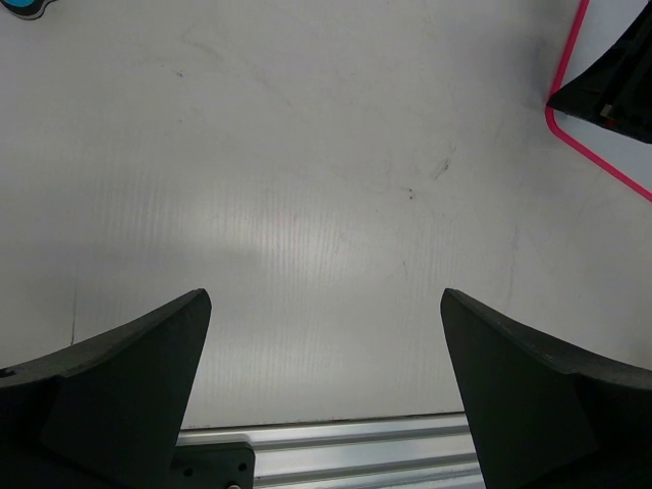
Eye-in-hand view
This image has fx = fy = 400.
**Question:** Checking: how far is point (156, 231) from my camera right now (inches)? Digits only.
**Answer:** 11.3

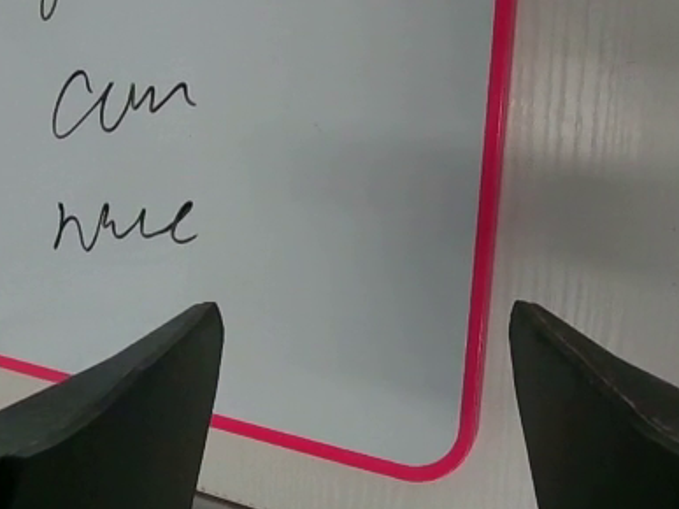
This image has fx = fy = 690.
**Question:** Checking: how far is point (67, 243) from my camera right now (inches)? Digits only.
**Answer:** 12.2

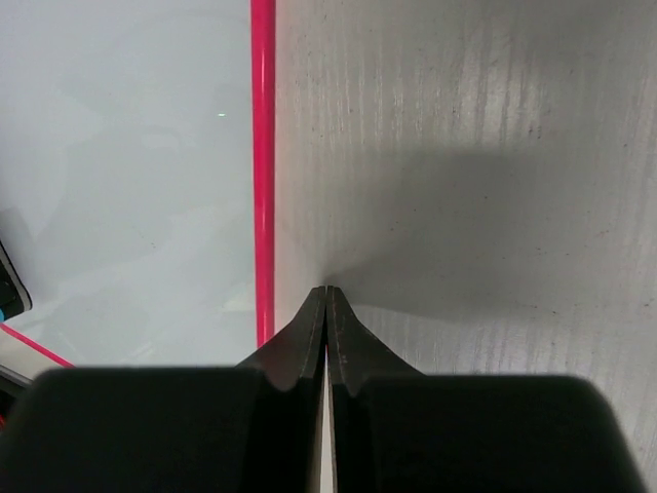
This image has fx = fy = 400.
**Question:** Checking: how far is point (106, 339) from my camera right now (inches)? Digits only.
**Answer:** 9.8

